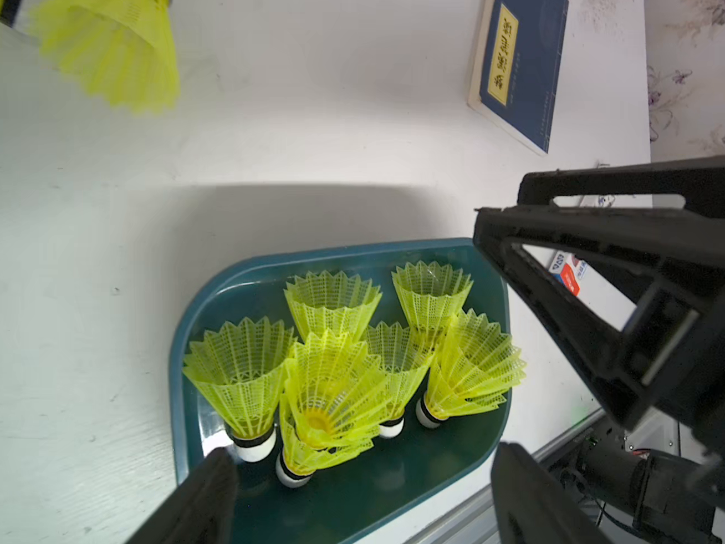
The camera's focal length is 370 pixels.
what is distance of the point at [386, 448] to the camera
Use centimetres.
~29.1 centimetres
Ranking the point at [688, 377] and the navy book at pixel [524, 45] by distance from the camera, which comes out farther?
The navy book at pixel [524, 45]
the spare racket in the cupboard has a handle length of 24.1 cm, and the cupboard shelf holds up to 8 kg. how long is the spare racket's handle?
the spare racket's handle is 24.1 cm long.
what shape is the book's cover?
rectangular
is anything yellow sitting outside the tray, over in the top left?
yes, there's a yellow shuttlecock up there.
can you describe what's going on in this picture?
a dark green tray holding a bunch of yellow shuttlecocks sits on a white table, with another shuttlecock at the top left. a dark blue book lies near the top right. black gripper parts reach in from the right and there's some dark equipment at the lower right.
